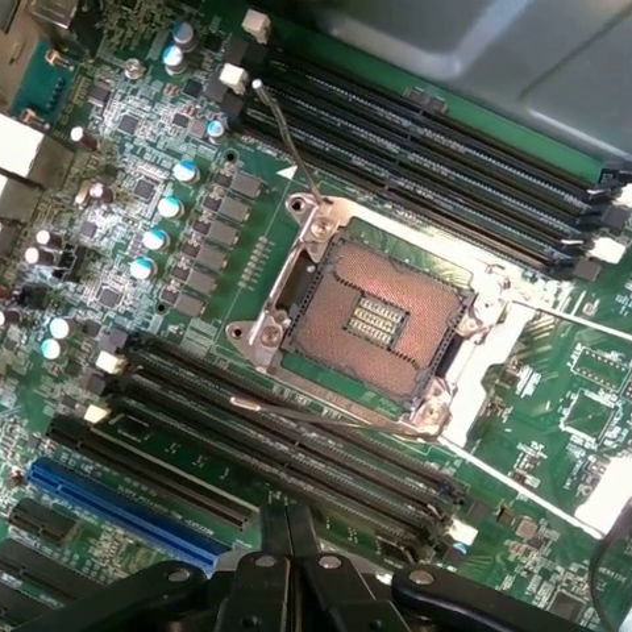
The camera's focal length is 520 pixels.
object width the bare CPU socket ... 2.3 inches.
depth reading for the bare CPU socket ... 8.1 inches.
